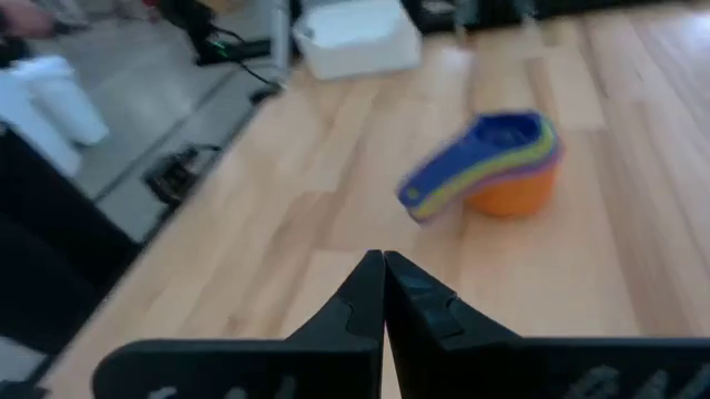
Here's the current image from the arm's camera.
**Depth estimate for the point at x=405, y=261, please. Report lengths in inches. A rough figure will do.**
4 in or so.

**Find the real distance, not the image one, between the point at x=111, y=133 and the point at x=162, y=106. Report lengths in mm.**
430 mm or so.

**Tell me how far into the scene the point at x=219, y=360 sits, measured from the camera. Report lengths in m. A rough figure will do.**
The camera is 0.04 m from the point at x=219, y=360.

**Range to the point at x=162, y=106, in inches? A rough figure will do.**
It's 115 in away.

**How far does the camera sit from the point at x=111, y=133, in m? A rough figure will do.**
2.77 m.

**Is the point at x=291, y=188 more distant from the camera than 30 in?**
Nope.

